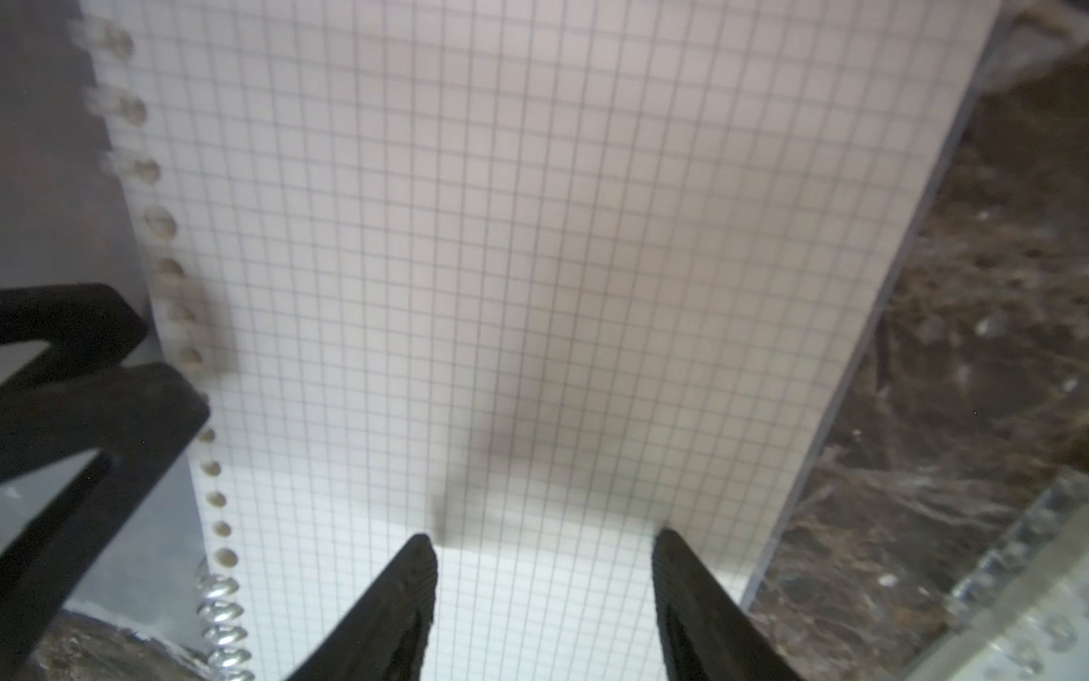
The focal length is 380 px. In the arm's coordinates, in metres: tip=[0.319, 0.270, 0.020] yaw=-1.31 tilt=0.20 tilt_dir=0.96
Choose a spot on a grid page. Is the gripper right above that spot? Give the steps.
Grid page: at (519, 237)
Spot straight below the gripper: (547, 535)
Offset right in the picture ~ -0.006 m
Offset up in the picture ~ 0.071 m
Picture right, in the arm's axes = (cos(yaw), sin(yaw)) = (cos(-1.31), sin(-1.31)) = (0.258, -0.966)
Picture up, in the arm's axes = (-sin(yaw), cos(yaw)) = (0.966, 0.258)
Move = offset right * picture right + offset up * picture up = -0.006 * (0.258, -0.966) + 0.071 * (0.966, 0.258) = (0.067, 0.024) m
Goal = tip + move = (0.319, 0.270) + (0.067, 0.024) = (0.386, 0.294) m
Distance to move = sqrt(0.067**2 + 0.024**2) = 0.071 m
Lined up (within 0.02 m)? 0.071 >= 0.02, so no
